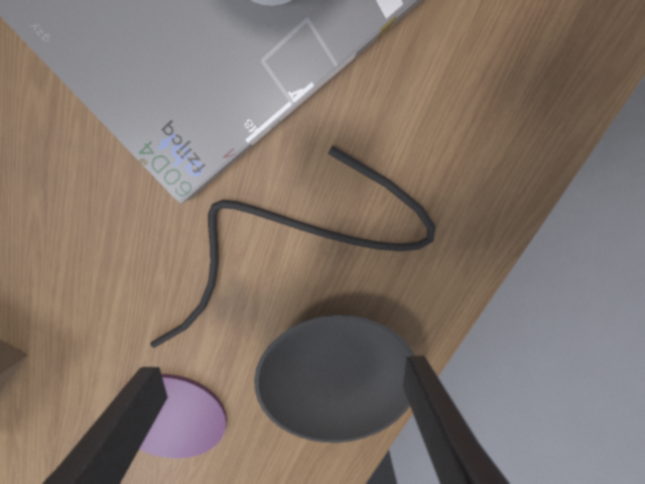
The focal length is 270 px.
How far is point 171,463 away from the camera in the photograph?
0.251 meters

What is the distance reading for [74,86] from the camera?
135 millimetres

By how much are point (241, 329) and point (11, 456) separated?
257 millimetres

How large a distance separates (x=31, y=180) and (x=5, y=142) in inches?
0.91

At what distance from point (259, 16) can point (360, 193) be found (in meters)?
0.103

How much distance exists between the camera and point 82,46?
0.130m

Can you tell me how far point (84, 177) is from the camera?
163 millimetres

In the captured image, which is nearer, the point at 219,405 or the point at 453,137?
the point at 453,137

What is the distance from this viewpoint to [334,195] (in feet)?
0.561

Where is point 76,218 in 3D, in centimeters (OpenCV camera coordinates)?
(-15.8, -1.5, 17.2)

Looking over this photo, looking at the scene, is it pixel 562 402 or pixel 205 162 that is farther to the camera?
pixel 562 402

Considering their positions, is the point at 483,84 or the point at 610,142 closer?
the point at 483,84

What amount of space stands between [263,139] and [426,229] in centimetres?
11.9

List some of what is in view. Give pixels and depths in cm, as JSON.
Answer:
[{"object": "coaster", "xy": [185, 420], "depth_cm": 22.8}, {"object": "bowl", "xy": [334, 378], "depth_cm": 21.6}]

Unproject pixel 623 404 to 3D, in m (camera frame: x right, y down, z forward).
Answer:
(0.411, 0.223, 0.366)

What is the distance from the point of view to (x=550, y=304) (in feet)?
1.650

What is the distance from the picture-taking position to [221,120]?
142 millimetres

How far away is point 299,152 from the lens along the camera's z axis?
0.531ft
